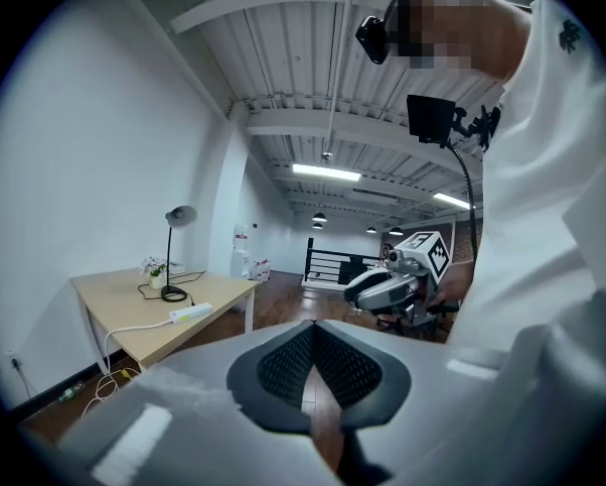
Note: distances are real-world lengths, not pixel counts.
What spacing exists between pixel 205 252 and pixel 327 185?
10.811ft

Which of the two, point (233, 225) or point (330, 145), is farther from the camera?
point (330, 145)

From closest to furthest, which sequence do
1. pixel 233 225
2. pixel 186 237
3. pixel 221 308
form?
1. pixel 221 308
2. pixel 186 237
3. pixel 233 225

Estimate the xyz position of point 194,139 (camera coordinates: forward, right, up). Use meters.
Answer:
(1.217, -1.138, 1.076)

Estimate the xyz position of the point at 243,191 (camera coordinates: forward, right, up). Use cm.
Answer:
(243.7, -102.7, 88.6)

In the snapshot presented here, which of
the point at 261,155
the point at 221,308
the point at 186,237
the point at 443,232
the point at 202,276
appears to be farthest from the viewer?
the point at 443,232

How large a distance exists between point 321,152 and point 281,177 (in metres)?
1.169

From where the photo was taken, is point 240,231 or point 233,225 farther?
point 240,231

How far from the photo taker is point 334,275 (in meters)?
3.567

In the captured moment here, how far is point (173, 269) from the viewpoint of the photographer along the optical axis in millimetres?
953

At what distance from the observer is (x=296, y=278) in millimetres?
4088

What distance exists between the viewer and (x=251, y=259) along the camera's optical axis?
309.2 cm

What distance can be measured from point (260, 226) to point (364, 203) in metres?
3.088

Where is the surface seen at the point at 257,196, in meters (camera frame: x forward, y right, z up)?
(2.980, -0.941, 0.959)

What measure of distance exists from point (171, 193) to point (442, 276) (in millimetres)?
1825

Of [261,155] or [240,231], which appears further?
[261,155]

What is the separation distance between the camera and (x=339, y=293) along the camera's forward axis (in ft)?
10.506

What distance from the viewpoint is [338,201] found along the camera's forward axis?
4409 mm

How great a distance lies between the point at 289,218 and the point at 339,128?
3.232 m

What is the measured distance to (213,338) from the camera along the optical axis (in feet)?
4.432

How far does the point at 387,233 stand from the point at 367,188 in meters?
1.940

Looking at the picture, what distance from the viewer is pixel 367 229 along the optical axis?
174.07 inches

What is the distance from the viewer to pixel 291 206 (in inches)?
182.54
